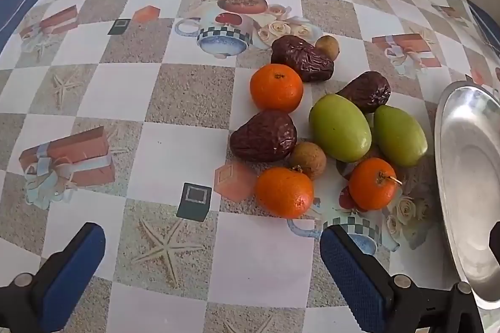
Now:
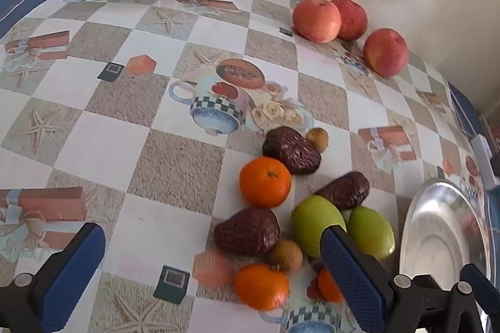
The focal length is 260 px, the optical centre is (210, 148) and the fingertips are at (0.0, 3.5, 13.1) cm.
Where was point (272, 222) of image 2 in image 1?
[285, 120]
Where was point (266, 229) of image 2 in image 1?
[280, 127]
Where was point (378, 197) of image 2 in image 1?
[403, 101]
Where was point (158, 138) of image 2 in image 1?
[169, 70]
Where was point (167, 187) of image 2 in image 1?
[182, 110]
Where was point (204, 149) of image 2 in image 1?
[214, 71]
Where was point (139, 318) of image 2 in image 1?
[164, 241]
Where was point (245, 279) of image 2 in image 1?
[262, 180]
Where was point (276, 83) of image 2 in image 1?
[279, 5]
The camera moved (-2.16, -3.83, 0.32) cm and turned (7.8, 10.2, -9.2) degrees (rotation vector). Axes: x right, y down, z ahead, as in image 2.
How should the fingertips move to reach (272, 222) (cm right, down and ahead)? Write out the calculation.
Same point in image 1: (285, 120)
Lens distortion: small
With the camera's turn undone = (285, 120) rotated by (-7.8, -10.2, 9.2) degrees = (237, 164)
Disparity in y = 164 - 222 = -58 px
Pixels from centre = 164 - 148 = 16 px
Depth = (focal length * move down - pixels from centre * move ahead) / disparity = (260 * (-3.83) - 16 * 0.32) / (-58) = (-995.8 - 5.12) / (-58) = -1000.92 / (-58) = 17.3 cm
Right of the camera: about 4.3 cm
Down from the camera: about 5.1 cm
From the fingertips = (right, down, depth) - fingertips = (4.3, 5.1, 17.3) - (0.0, 3.5, 13.1) = (4.3, 1.6, 4.2) cm
Between the fingers? no
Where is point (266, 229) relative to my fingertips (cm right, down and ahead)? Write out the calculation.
Same point in image 1: (280, 127)
Lens distortion: too large to triangulate
Estimated depth: about 15.9 cm
Right of the camera: about 3.7 cm
Down from the camera: about 5.2 cm
From the fingertips = (right, down, depth) - fingertips = (3.7, 5.2, 15.9) - (0.0, 3.5, 13.1) = (3.7, 1.7, 2.8) cm
Between the fingers? no
